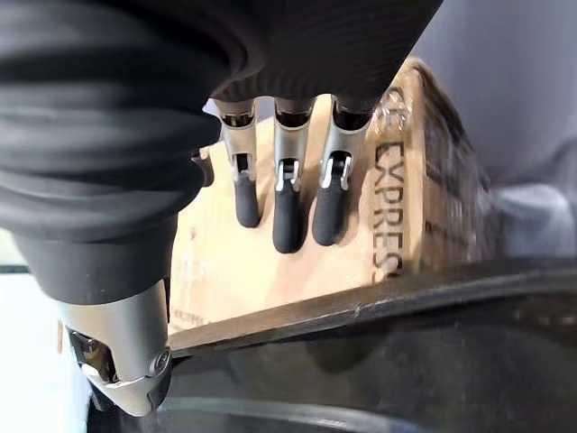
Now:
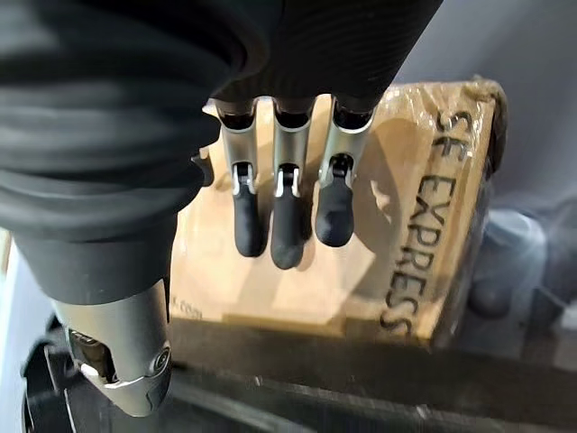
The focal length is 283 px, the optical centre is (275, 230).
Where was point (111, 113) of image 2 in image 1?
on the gripper
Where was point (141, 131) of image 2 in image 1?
on the gripper
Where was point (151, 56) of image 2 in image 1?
on the gripper
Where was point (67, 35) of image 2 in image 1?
on the gripper
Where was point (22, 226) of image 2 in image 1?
on the gripper
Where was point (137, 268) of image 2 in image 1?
on the gripper
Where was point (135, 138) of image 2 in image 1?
on the gripper
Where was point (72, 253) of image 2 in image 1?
on the gripper
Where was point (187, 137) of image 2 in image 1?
on the gripper
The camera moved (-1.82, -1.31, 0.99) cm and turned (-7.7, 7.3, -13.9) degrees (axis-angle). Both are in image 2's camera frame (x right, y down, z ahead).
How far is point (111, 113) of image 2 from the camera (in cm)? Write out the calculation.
In image 1: it moves with the camera, so can't triangulate
Depth ≈ 4.5 cm
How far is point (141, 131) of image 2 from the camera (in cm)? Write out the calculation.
In image 1: it moves with the camera, so can't triangulate
Depth ≈ 4.8 cm
